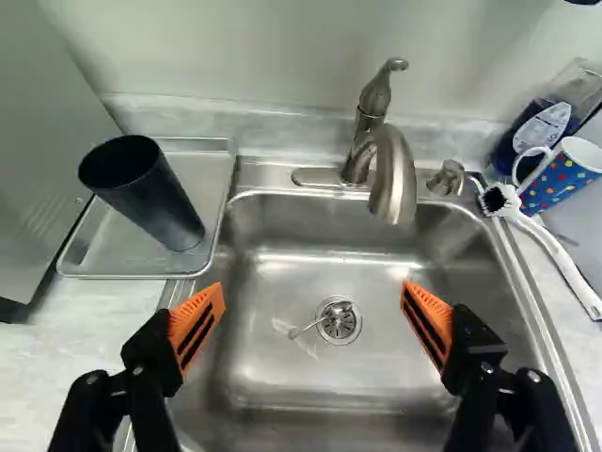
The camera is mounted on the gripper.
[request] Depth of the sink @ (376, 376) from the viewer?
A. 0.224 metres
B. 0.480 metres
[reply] B. 0.480 metres
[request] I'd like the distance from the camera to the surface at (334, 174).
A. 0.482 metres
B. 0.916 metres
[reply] A. 0.482 metres
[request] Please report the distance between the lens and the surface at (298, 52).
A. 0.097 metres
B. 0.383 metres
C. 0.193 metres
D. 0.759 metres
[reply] B. 0.383 metres
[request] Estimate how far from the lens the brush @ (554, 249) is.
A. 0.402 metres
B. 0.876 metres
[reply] A. 0.402 metres
